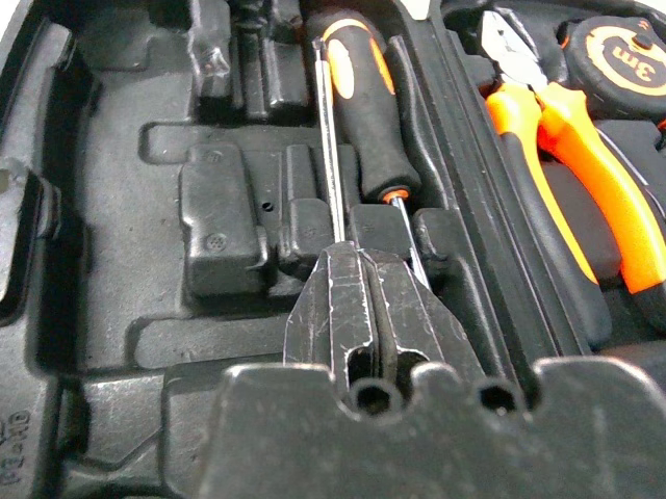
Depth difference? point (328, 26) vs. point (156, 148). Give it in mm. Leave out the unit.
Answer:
27
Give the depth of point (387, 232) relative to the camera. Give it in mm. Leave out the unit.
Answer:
125
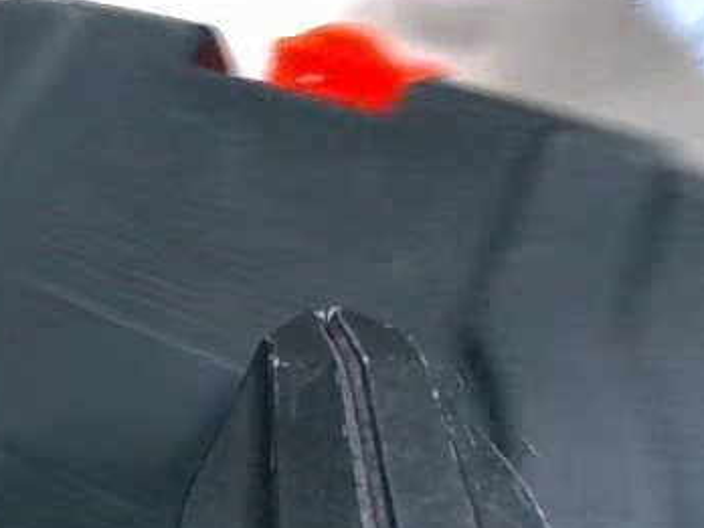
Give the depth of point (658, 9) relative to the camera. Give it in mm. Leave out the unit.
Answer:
210
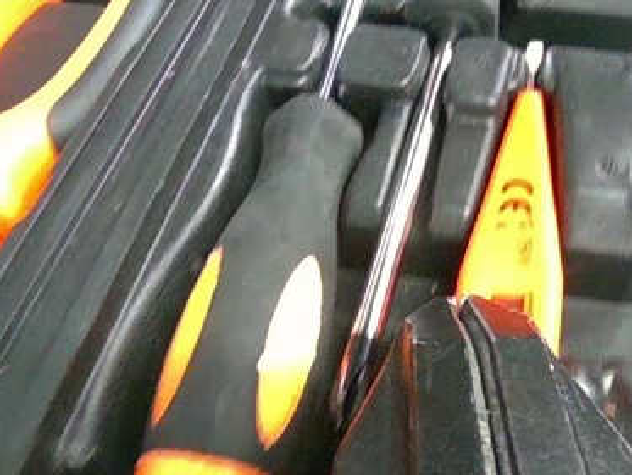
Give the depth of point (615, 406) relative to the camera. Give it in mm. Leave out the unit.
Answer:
97
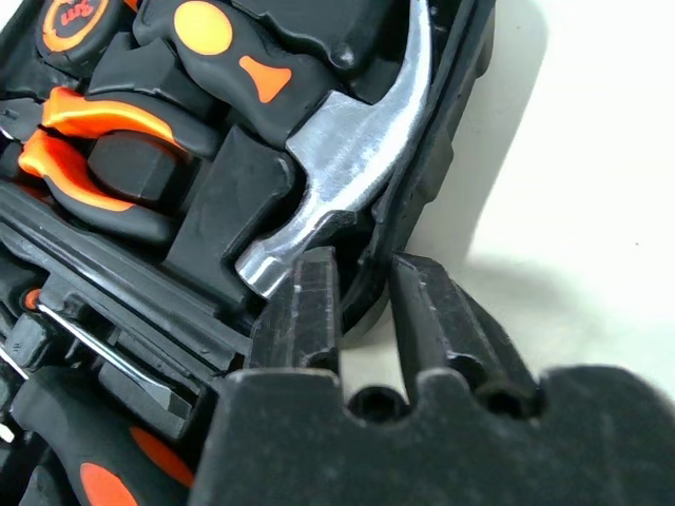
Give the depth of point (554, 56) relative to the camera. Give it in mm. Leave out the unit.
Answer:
126
